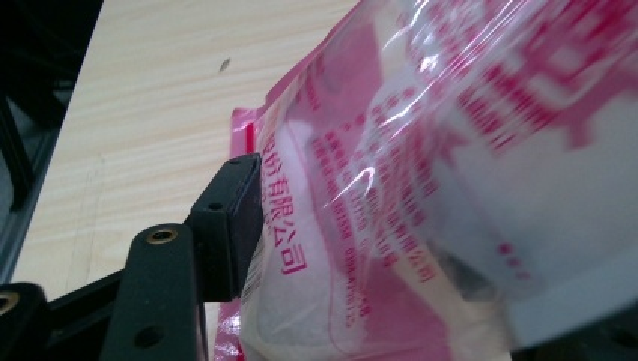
What is the distance between the camera and point [185, 21], in centimetres? Digits only. 28.2
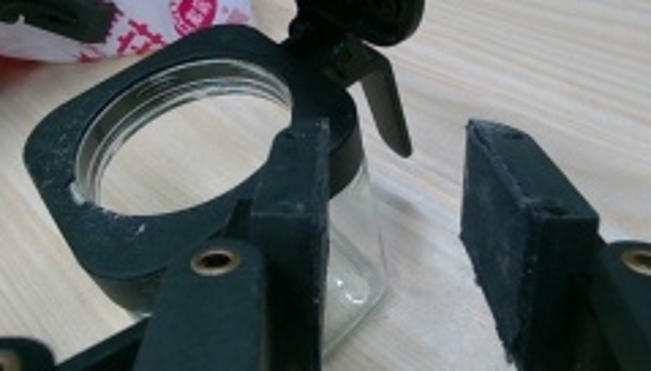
What is the distance between the camera and point [505, 88], in centimetres? Digits only. 25.8
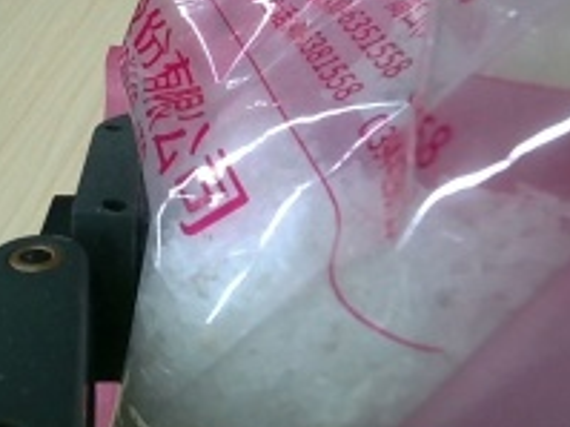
What is the distance between the camera and point [153, 379], in centimetres? Digits only. 7.7
